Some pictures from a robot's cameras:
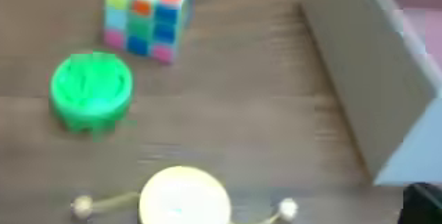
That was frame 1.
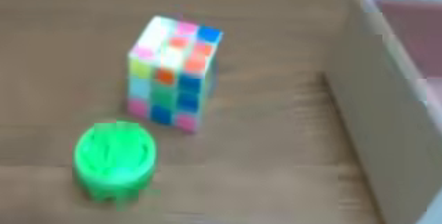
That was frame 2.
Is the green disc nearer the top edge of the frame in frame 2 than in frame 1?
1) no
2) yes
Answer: 1
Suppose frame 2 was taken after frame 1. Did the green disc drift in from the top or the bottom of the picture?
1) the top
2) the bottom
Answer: 1
